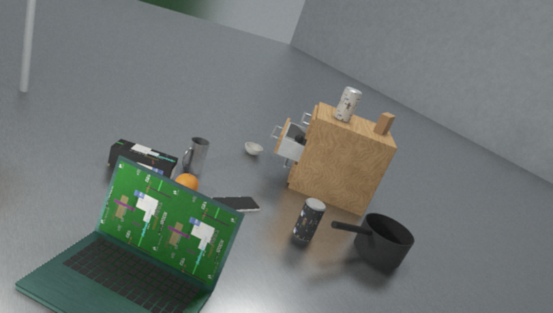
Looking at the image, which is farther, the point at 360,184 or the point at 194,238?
the point at 360,184

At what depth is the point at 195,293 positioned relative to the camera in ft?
2.68

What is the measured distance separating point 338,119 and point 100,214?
887mm

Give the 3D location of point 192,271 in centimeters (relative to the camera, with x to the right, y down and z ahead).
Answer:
(-18.7, 25.7, 84.2)

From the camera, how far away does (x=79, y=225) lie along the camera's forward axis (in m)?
0.90

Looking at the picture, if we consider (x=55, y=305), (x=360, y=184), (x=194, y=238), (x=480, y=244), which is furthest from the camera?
(x=480, y=244)

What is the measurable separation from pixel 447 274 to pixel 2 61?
1949mm

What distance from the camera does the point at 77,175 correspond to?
1069mm

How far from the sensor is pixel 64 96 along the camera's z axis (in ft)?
4.93

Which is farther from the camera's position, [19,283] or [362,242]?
[362,242]

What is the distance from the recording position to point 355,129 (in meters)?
1.38

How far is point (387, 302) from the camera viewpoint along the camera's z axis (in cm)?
103.4

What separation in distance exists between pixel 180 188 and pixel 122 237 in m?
0.19

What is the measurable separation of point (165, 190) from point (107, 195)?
14.7cm

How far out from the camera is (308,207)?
1.12 meters

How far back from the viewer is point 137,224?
2.810 ft

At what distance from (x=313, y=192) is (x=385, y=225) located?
0.29 meters

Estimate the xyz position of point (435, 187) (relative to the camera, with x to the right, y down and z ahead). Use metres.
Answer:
(0.881, 0.171, 2.086)

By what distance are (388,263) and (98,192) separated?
0.88 m

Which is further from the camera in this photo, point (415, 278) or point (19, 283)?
point (415, 278)

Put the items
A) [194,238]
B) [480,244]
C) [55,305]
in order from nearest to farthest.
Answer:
[55,305]
[194,238]
[480,244]

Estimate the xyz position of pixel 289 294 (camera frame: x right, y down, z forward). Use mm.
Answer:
(33, 340, 931)

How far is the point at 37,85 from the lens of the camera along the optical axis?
4.955ft
